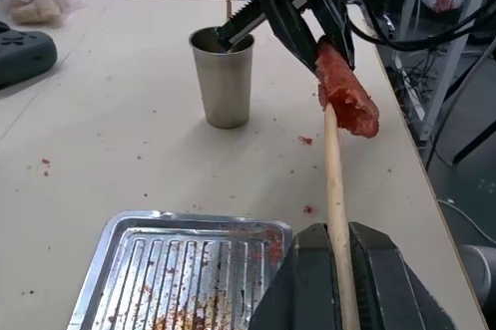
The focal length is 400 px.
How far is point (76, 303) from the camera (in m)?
0.25
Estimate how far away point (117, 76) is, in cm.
46.6
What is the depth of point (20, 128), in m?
0.38
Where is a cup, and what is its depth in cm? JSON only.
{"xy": [223, 70], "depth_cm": 35.8}
